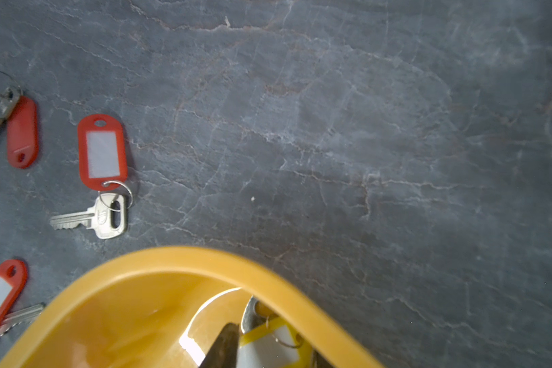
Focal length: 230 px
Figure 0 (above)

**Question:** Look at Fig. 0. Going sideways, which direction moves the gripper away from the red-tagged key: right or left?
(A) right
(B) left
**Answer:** A

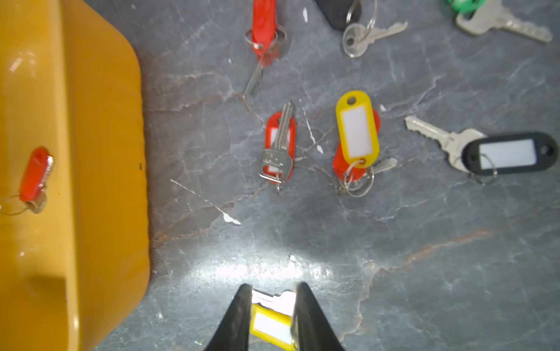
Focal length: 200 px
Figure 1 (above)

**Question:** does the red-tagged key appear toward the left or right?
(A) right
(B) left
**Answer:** B

